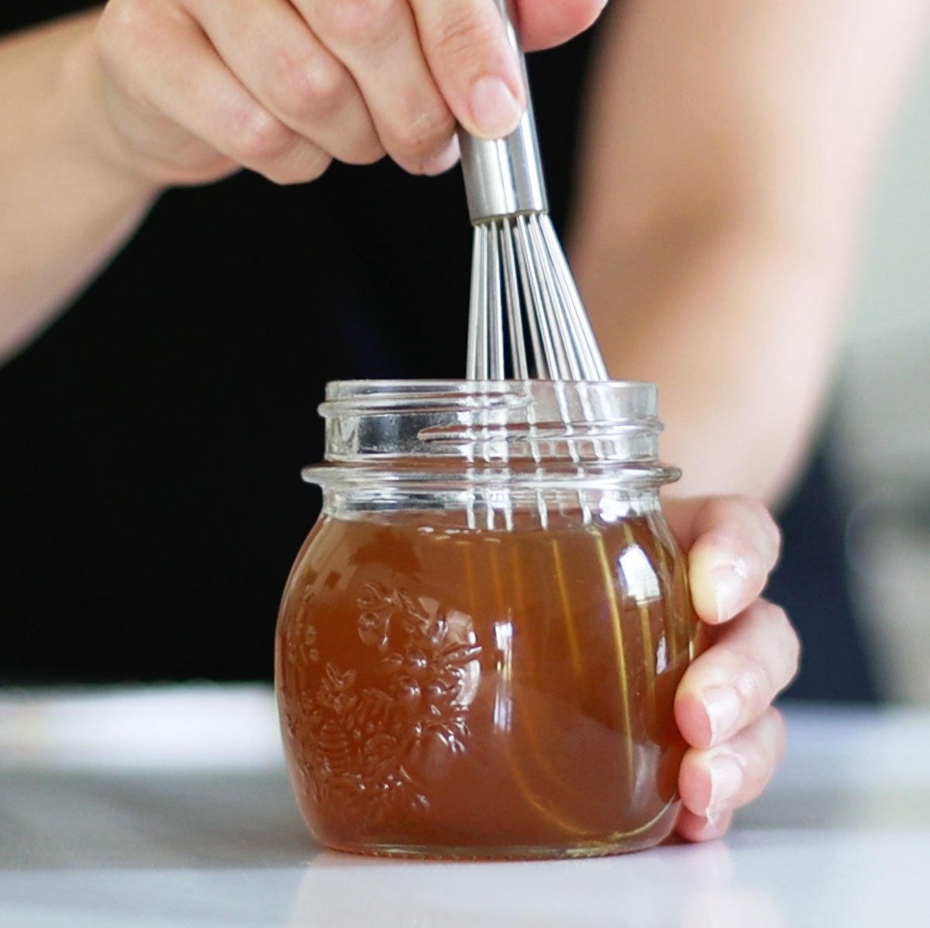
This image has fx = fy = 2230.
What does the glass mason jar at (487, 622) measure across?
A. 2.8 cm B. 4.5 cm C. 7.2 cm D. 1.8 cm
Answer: C
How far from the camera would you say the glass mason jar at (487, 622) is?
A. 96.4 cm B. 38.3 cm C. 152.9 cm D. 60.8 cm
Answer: B
